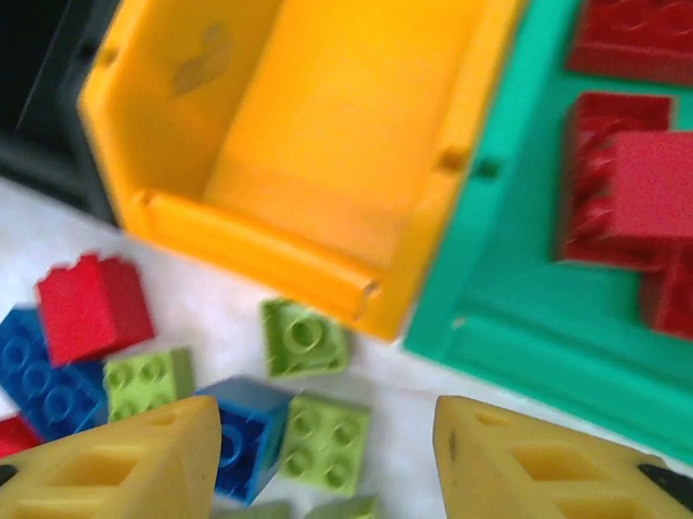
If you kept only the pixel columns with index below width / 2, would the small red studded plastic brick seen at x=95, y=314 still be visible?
yes

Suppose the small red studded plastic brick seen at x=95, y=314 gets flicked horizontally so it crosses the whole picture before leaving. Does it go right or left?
right

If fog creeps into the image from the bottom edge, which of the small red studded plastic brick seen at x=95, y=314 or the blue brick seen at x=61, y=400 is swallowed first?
the blue brick

